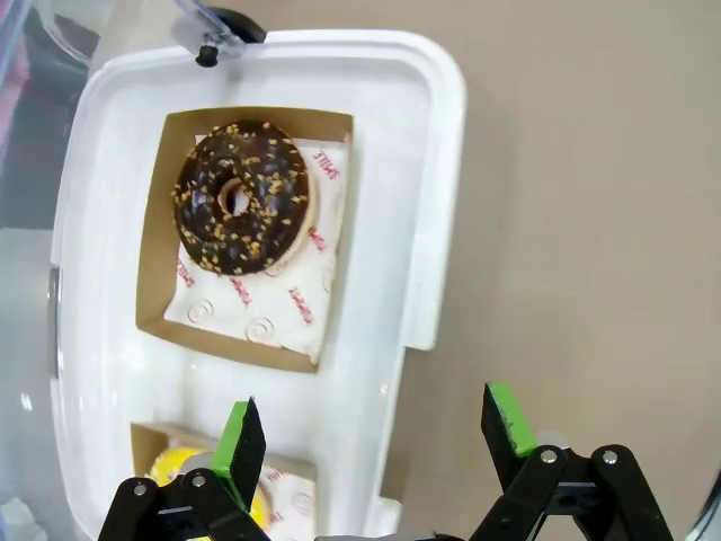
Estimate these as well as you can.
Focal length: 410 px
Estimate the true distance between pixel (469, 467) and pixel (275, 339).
0.148 m
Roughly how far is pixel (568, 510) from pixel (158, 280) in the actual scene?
0.260 m
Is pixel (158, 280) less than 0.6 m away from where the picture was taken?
yes
